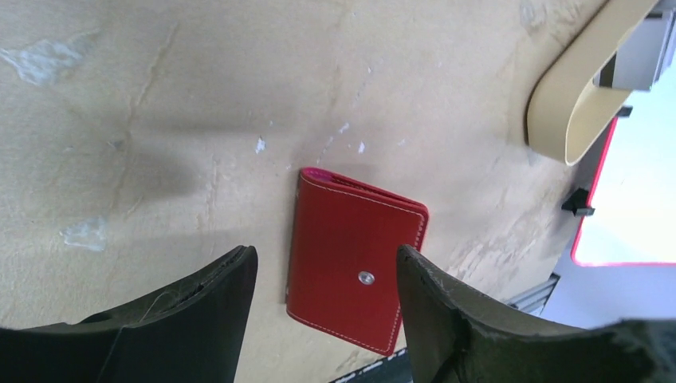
Can you tell how far the red cover near [355, 223] is from the camera? Measure in inches. Leave out the unit.
7.5
How far laterally do the gripper fingers have to travel to be aligned with the tan oval tray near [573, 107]? Measure in inches. Leave out the unit. Count right as positive.
8.2
How far do I shift left or right to line up with the red cover near [355, 223]? Measure in inches. Leave out the unit. Positive means right.
0.6
What forward advance puts the fingertips level with the tan oval tray? Measure in inches. Leave out the unit.
6.9
